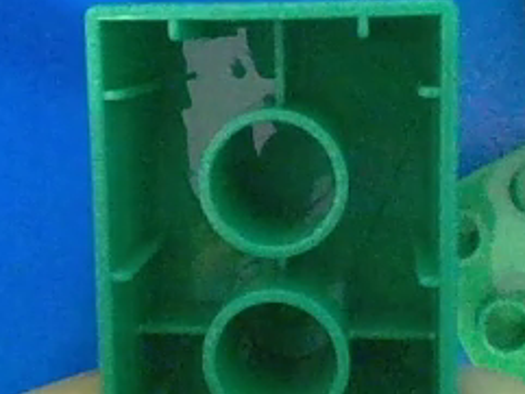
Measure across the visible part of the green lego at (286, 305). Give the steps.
True size ≈ 3.1 cm
Edge pixels: (99, 305), (456, 305)
Size in the image = 456 - 99 = 357 px
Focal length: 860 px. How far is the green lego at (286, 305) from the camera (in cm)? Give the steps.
Distance from the camera = focal length × true size / size in the image = 860 × 3.1 / 357 = 7.5 cm
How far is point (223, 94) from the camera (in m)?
0.085
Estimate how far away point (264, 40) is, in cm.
8.2
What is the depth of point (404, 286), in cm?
8.2
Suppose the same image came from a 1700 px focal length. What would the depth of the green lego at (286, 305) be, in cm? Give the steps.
Distance from the camera = focal length × true size / size in the image = 1700 × 3.1 / 357 = 14.8 cm
